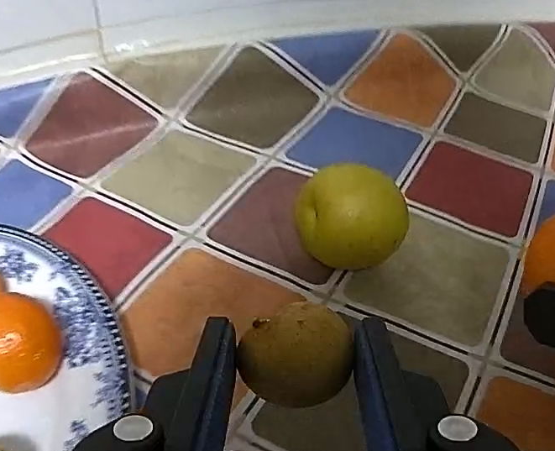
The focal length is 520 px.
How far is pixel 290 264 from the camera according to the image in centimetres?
24.7

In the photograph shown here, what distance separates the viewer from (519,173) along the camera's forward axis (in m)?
0.298

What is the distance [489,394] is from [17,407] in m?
0.194

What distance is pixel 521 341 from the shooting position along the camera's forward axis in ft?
0.692

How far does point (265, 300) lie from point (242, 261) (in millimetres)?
26

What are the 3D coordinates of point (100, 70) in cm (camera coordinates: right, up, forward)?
(-11.2, 9.6, 30.1)

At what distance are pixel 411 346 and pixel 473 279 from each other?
0.173 ft

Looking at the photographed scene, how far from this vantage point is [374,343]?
106 mm

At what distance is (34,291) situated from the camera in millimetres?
220

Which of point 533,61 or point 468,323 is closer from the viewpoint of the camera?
point 468,323

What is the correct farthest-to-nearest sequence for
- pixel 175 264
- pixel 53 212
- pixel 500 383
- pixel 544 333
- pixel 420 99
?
pixel 420 99
pixel 53 212
pixel 175 264
pixel 500 383
pixel 544 333

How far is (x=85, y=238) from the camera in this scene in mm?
257

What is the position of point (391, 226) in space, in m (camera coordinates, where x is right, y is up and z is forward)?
(0.050, -0.001, 0.222)

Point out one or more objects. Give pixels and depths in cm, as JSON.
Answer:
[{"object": "dull yellow-brown pear", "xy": [294, 351], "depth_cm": 11.4}, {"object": "yellow-green apple", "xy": [351, 217], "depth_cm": 21.7}, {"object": "worktop", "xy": [217, 177], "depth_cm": 29.2}, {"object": "blue-patterned plate", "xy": [99, 320], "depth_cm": 20.7}]

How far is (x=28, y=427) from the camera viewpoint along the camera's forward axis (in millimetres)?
177

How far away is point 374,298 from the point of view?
0.231m

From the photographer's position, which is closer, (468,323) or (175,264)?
(468,323)

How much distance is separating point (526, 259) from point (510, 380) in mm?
74
